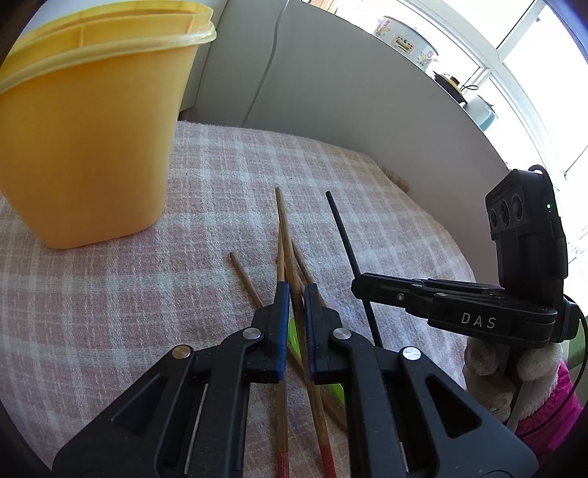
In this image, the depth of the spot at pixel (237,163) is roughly 215 mm.
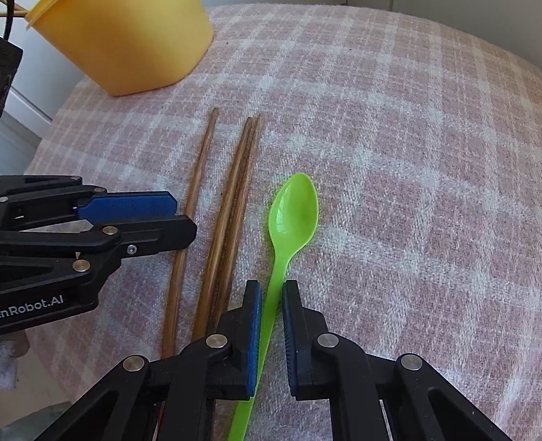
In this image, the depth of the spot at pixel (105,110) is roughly 223 mm.
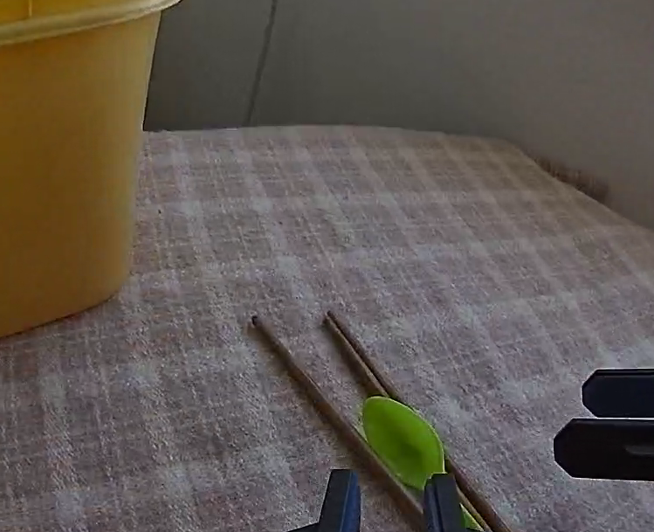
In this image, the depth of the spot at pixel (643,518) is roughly 196 mm.
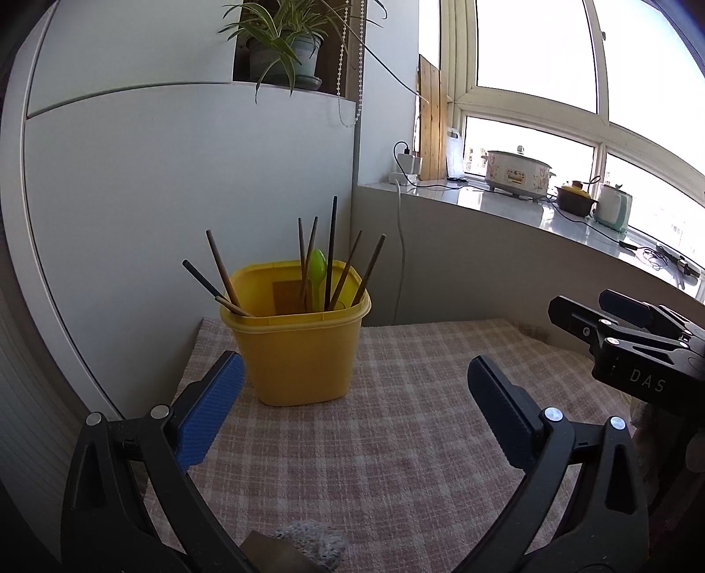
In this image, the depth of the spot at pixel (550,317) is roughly 144 mm.
